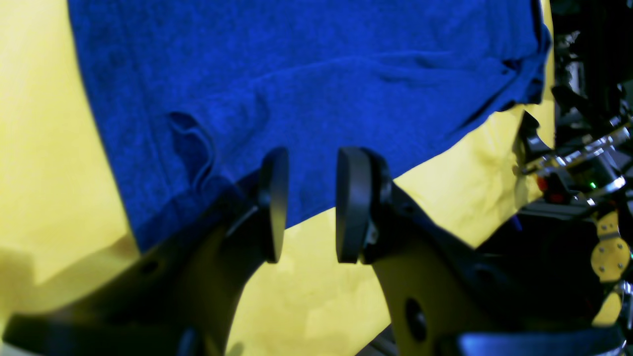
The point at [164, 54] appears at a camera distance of 4.9 in.
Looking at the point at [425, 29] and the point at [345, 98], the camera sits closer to the point at [345, 98].
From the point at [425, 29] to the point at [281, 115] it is 6.8 in.
